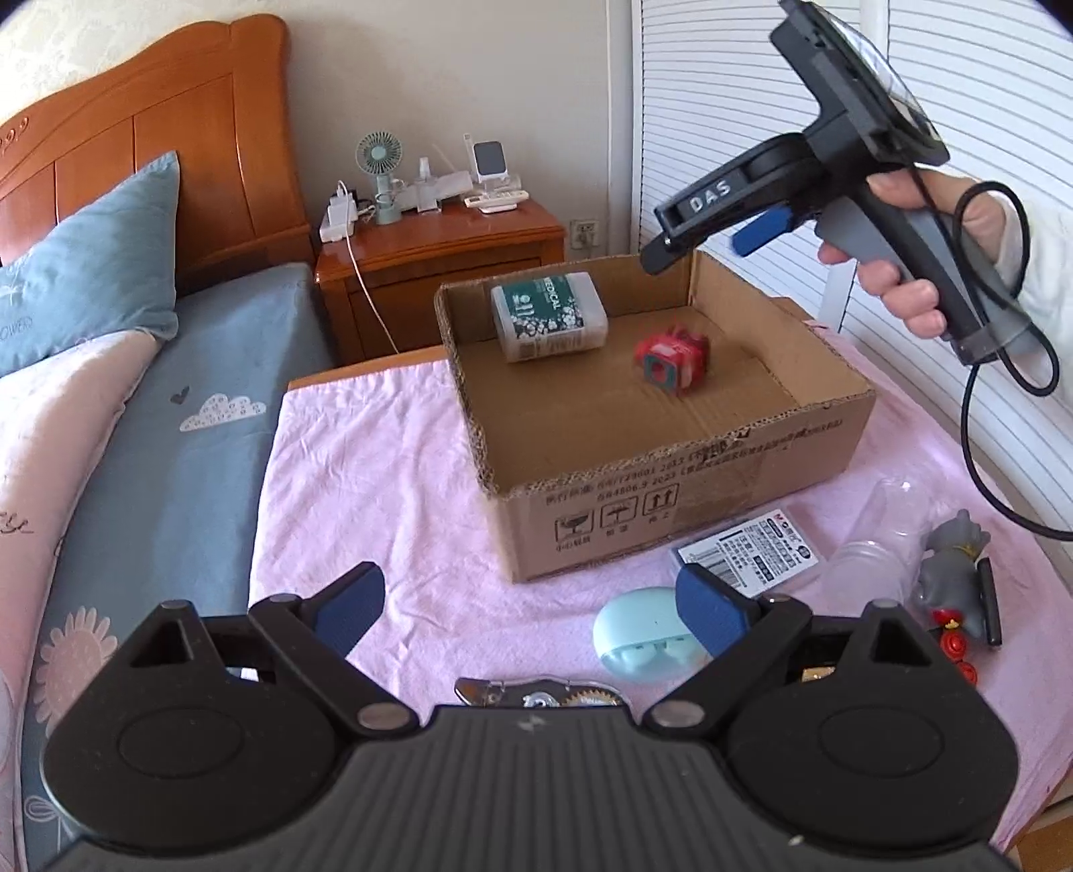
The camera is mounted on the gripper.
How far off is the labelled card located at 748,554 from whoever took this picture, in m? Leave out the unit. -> 0.264
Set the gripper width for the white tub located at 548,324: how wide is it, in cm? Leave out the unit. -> 8.8
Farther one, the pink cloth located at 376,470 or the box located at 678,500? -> pink cloth
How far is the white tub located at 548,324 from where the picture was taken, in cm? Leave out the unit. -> 38.0
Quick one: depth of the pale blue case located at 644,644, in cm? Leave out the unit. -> 22.1
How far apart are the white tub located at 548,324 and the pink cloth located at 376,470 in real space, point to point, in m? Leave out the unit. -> 0.171
